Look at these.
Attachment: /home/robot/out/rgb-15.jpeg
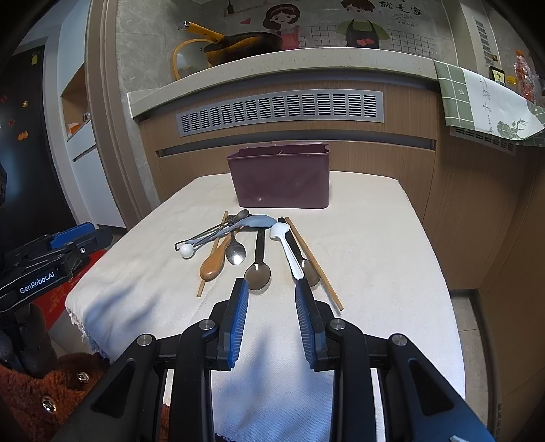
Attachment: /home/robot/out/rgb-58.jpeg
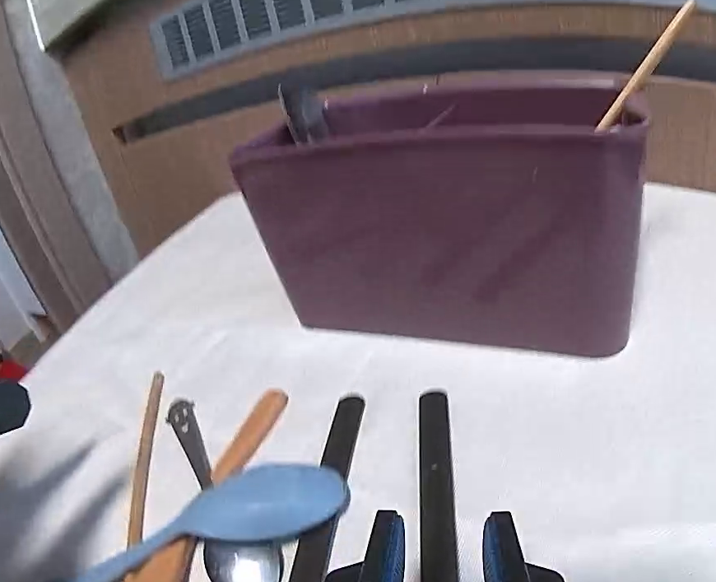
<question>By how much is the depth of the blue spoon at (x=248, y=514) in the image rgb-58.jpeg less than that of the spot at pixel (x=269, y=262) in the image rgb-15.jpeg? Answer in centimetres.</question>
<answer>10.8 centimeters</answer>
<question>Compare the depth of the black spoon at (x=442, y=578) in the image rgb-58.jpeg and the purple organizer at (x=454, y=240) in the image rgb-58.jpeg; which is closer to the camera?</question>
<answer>The black spoon</answer>
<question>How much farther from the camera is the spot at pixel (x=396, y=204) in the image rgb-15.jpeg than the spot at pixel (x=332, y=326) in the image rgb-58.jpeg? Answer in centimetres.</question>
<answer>8.8 centimeters</answer>
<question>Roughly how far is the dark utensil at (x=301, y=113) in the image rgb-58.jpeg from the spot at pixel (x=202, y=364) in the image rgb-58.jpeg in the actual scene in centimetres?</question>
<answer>Approx. 15.0 centimeters</answer>
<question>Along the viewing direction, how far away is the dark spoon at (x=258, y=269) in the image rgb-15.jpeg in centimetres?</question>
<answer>Approx. 25.5 centimeters</answer>
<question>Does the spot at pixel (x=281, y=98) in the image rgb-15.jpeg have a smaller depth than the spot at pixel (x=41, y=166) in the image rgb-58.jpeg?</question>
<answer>Yes</answer>
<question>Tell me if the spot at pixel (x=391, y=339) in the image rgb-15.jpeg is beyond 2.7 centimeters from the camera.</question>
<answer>Yes</answer>
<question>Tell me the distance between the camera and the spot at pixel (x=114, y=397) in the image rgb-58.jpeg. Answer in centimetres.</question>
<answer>Approx. 28.6 centimeters</answer>
